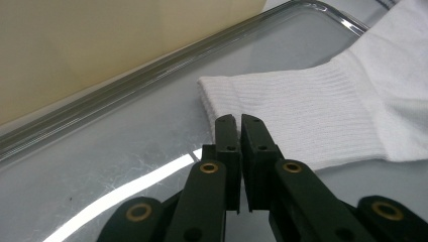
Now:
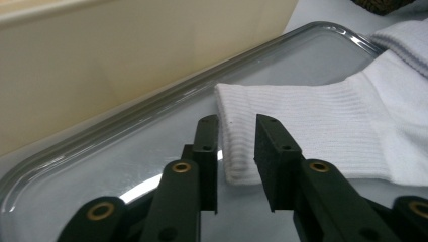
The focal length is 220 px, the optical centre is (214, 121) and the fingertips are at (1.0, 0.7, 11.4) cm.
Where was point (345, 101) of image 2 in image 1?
[334, 82]
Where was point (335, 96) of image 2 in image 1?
[323, 77]
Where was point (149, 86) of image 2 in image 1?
[116, 67]
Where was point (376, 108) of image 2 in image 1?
[364, 86]
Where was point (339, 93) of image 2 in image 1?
[327, 74]
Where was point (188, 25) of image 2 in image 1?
out of view
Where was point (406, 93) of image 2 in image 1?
[395, 67]
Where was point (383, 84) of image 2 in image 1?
[371, 59]
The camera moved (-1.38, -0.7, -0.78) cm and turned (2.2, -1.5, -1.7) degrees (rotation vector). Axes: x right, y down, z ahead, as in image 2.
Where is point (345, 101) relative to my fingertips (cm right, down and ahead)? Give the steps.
Match in image 1: (334, 82)
Lens distortion: small
With the camera's turn undone = (334, 82) rotated by (-2.2, 1.5, 1.7) degrees = (342, 94)
Disparity in y = 94 − 101 = -7 px, too small to triangulate
Depth by eye ≈ 15.4 cm
Right of the camera = (x − centre x) × depth / focal length = (345 − 214) × 15.4 / 220 = 9.2 cm
Down from the camera = (y − centre y) × depth / focal length = (101 − 121) × 15.4 / 220 = -1.4 cm
From the fingertips = (right, down, depth) − fingertips = (9.2, -1.4, 15.4) − (1.0, 0.7, 11.4) = (8.2, -2.1, 4.0) cm
Would closing now pinch that exact spot? no
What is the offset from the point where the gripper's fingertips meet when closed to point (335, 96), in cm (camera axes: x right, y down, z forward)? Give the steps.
Match in image 1: (323, 77)
Lens distortion: too large to triangulate
Depth by eye ≈ 15.6 cm
Right of the camera = (x − centre x) × depth / focal length = (335 − 214) × 15.6 / 220 = 8.6 cm
Down from the camera = (y − centre y) × depth / focal length = (96 − 121) × 15.6 / 220 = -1.8 cm
From the fingertips = (right, down, depth) − fingertips = (8.6, -1.8, 15.6) − (1.0, 0.7, 11.4) = (7.6, -2.5, 4.2) cm
Would closing now pinch that exact spot? no
